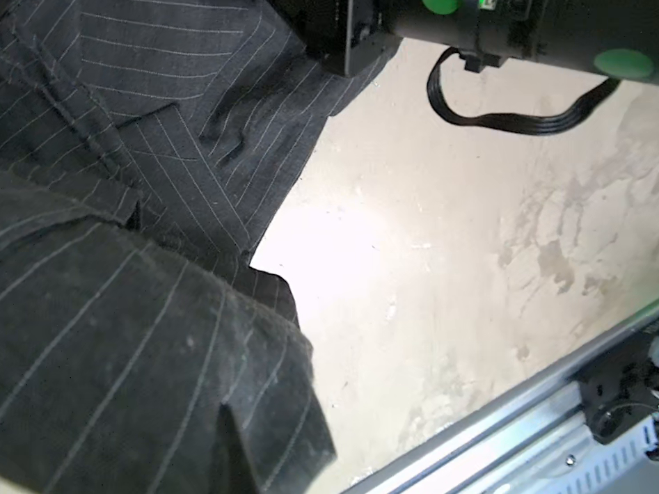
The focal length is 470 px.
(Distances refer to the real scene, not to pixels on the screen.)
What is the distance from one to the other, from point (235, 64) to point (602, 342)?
0.40 metres

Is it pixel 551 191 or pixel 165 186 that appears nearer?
pixel 165 186

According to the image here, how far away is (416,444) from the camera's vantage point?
1.364ft

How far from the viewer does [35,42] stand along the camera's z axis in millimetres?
192

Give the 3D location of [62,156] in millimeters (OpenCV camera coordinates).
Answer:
(-141, -43, 219)

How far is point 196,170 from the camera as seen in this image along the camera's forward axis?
0.844 feet

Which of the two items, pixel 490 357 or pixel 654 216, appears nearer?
pixel 490 357

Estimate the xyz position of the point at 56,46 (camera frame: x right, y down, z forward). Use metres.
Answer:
(-0.136, -0.094, 0.200)

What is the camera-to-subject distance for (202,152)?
0.842 ft

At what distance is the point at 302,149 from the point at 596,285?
0.30 m

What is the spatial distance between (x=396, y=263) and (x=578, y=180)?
0.17 meters

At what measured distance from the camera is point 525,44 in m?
0.18

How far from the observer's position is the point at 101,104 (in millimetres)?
223

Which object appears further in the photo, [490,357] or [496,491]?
[496,491]

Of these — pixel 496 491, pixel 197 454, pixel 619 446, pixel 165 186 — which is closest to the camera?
pixel 197 454

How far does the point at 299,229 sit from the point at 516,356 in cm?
22.7

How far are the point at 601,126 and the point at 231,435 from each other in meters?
0.43

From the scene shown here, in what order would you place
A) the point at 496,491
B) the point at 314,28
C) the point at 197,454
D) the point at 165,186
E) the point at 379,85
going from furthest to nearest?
the point at 496,491
the point at 379,85
the point at 165,186
the point at 314,28
the point at 197,454

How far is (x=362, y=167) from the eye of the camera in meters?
0.33

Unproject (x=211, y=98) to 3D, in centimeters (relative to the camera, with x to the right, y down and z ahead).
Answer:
(-6.8, -8.1, 25.7)

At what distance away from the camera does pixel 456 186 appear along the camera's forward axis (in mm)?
375

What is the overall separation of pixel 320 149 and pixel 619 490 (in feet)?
1.41

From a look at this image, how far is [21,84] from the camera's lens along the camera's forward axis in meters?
0.20
